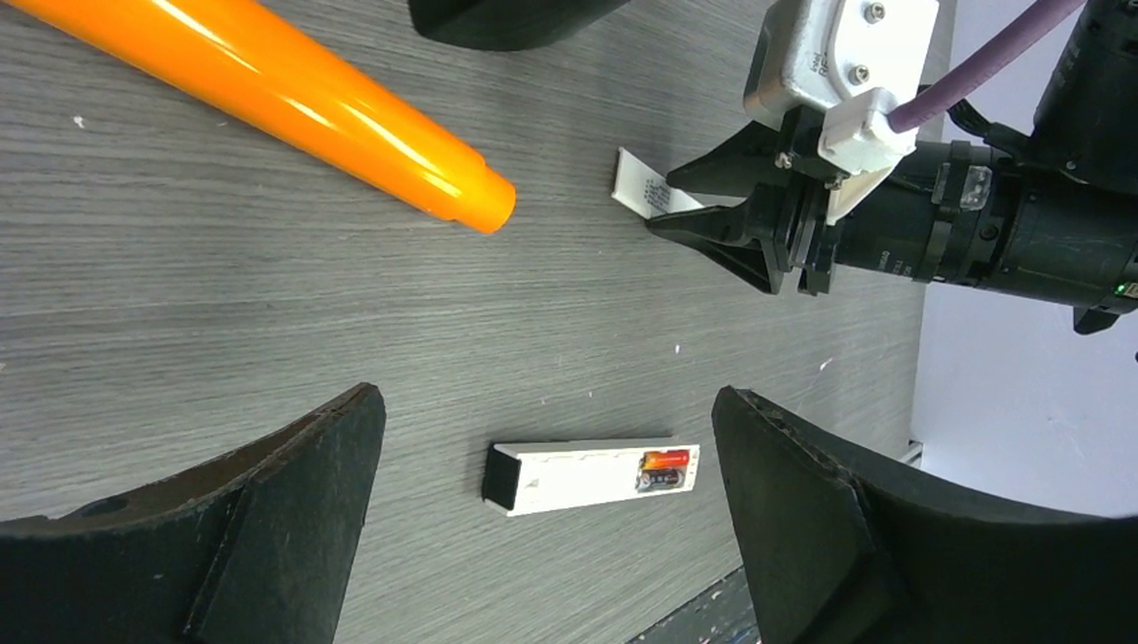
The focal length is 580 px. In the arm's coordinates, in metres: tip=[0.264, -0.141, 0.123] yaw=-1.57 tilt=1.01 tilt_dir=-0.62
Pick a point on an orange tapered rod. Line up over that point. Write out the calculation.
Orange tapered rod: pixel (283, 81)
Going straight down, the gripper lands at: (365, 346)
Error right in the picture ≈ -0.038 m
Error up in the picture ≈ 0.087 m
Picture right, in the arm's axes = (cos(yaw), sin(yaw)) = (cos(-1.57), sin(-1.57)) = (0.001, -1.000)
Picture up, in the arm's axes = (-sin(yaw), cos(yaw)) = (1.000, 0.001)
Move = error right × picture right + error up × picture up = -0.038 × (0.001, -1.000) + 0.087 × (1.000, 0.001) = (0.087, 0.038) m
New position = tip + move = (0.264, -0.141) + (0.087, 0.038) = (0.351, -0.103) m
Length of the move = √(0.087² + 0.038²) = 0.095 m
Lined up already (within 0.02 m)? 0.095 ≥ 0.02, so no
